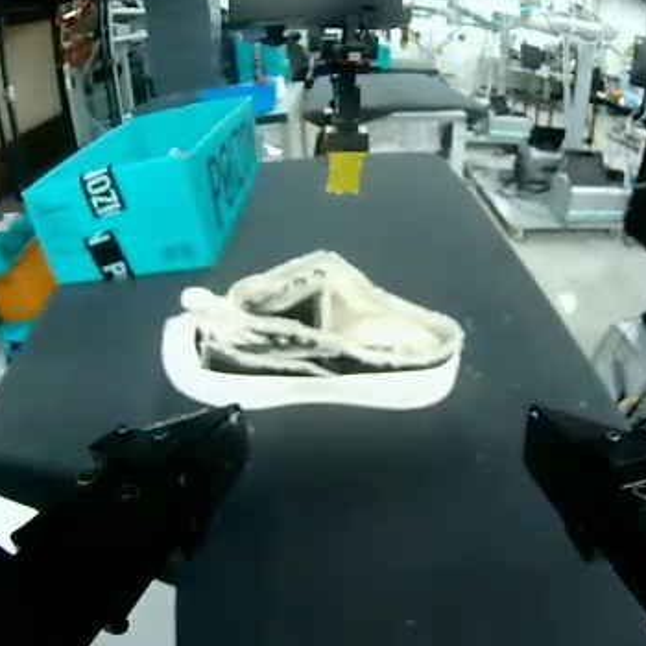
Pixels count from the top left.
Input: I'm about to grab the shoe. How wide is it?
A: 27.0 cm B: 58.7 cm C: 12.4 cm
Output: C: 12.4 cm
